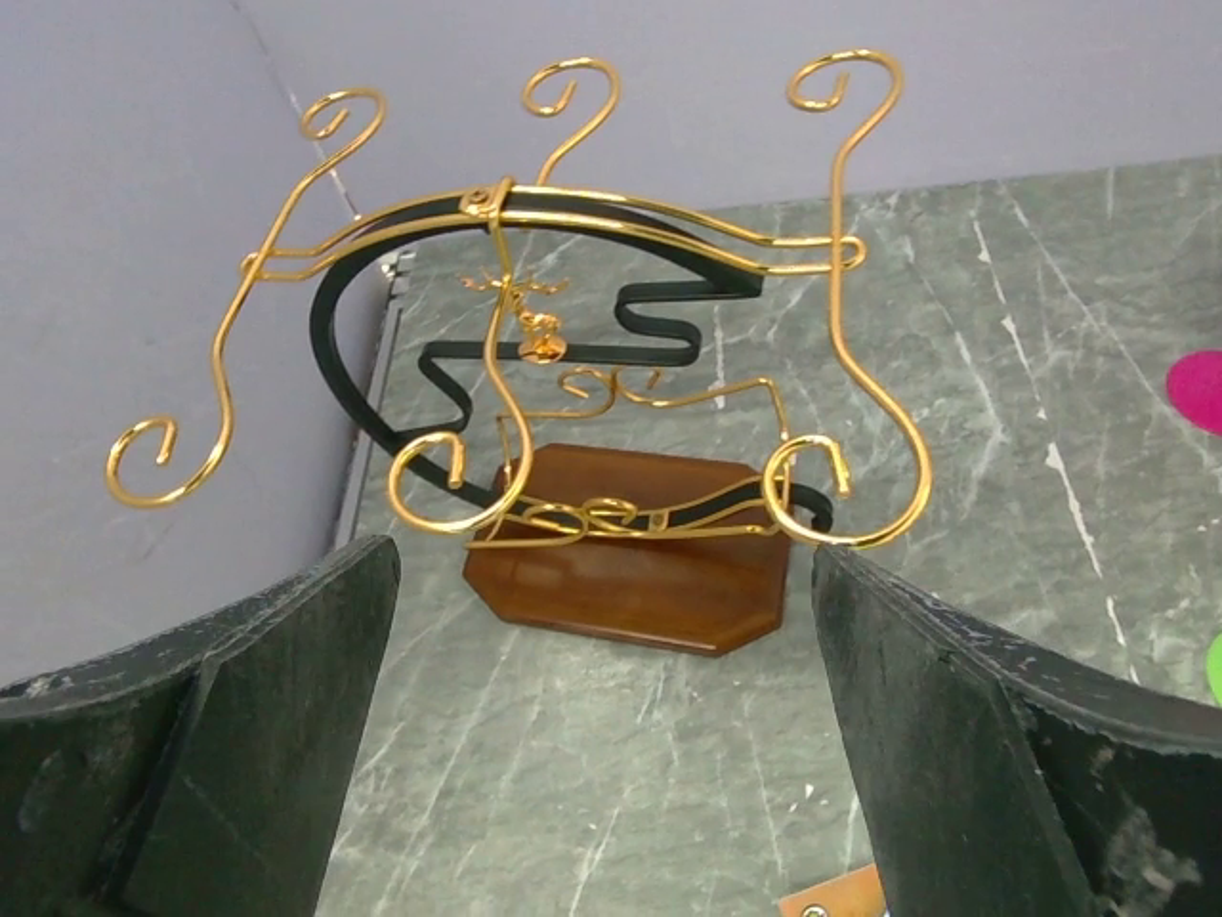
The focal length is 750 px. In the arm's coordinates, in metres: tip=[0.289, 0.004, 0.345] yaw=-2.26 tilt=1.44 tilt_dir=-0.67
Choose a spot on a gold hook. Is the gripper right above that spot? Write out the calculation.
Gold hook: at (252, 266)
Spot straight below the gripper: (694, 808)
Error right in the image ≈ -0.173 m
Error up in the image ≈ 0.186 m
Image right, in the arm's axes = (cos(yaw), sin(yaw)) = (cos(-2.26), sin(-2.26)) = (-0.636, -0.772)
Image up, in the arm's axes = (-sin(yaw), cos(yaw)) = (0.772, -0.636)
Move = error right * image right + error up * image up = -0.173 * (-0.636, -0.772) + 0.186 * (0.772, -0.636) = (0.254, 0.015) m
New position = tip + move = (0.289, 0.004) + (0.254, 0.015) = (0.543, 0.019) m
Length of the move = sqrt(0.254^2 + 0.015^2) = 0.254 m
Lined up (within 0.02 m)? 0.254 >= 0.02, so no
